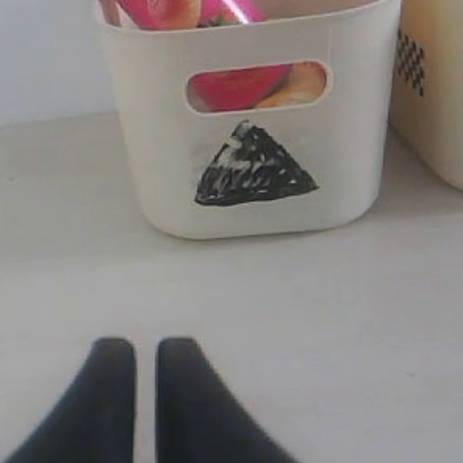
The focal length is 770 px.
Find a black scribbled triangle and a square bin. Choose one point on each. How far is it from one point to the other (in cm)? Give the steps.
Black scribbled triangle: pixel (254, 169), depth ≈ 44.5 cm
Square bin: pixel (291, 169), depth ≈ 44.6 cm
Offset across the image ≈ 2.2 cm
Depth offset = 44.6 − 44.5 = 0.1 cm
Straight-line distance = √(offset across the image² + depth offset²) = √(2.2² + 0.1²) = 2.2 cm
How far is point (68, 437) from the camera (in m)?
0.08
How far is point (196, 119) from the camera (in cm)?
42.7
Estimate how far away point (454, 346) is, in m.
0.38
